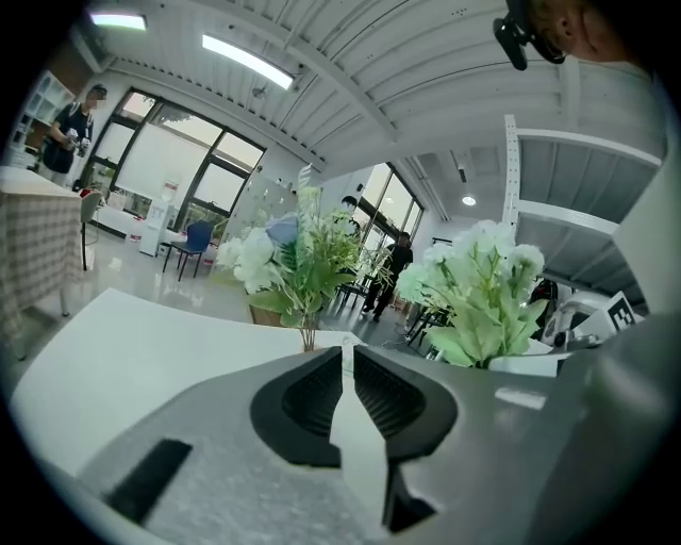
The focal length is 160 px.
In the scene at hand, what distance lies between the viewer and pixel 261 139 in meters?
2.446

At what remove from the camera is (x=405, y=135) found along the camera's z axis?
1.589 metres

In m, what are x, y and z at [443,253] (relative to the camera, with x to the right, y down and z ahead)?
(0.112, -0.018, 0.164)

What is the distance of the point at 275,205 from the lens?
8.532ft

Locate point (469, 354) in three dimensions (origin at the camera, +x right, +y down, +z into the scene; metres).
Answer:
(0.130, 0.089, 0.129)

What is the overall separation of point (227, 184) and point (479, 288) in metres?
3.907

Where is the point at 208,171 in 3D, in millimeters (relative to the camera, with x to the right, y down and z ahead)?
(-2654, -1912, 2289)

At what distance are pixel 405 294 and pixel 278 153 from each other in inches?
146.30

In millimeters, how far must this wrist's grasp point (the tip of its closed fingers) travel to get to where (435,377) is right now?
63

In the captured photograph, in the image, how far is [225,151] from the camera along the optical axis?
7.684ft

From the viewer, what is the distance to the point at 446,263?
0.163 m

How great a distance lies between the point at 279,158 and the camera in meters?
2.727

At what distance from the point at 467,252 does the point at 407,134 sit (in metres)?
2.276

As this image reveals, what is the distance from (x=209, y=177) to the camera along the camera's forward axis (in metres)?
2.338

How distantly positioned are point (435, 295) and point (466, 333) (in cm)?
5.3

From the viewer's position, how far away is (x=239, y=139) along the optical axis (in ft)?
7.897

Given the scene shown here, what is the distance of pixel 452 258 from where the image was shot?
0.158 meters

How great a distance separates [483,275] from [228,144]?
4157 millimetres

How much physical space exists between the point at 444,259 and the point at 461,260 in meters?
0.019
